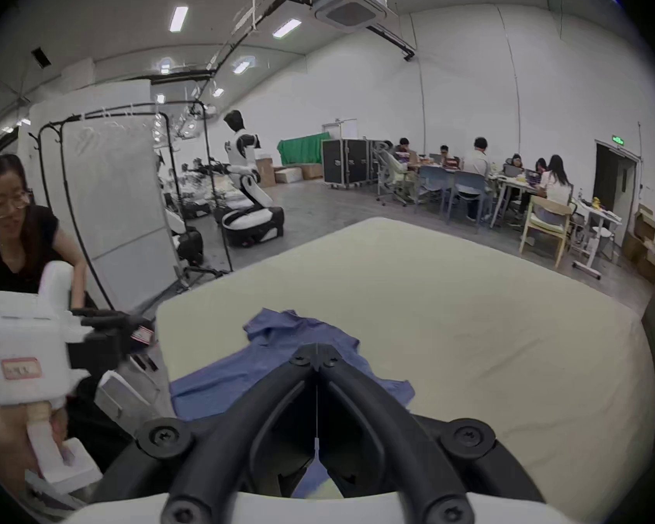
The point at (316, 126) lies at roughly 755 cm from the camera.
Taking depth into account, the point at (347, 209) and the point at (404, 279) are 298 cm apart.
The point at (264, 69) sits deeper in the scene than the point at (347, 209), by 290 cm.
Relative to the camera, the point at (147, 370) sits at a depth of 89 cm.
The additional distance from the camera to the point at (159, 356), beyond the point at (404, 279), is 17 cm.
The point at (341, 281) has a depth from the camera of 84 cm.
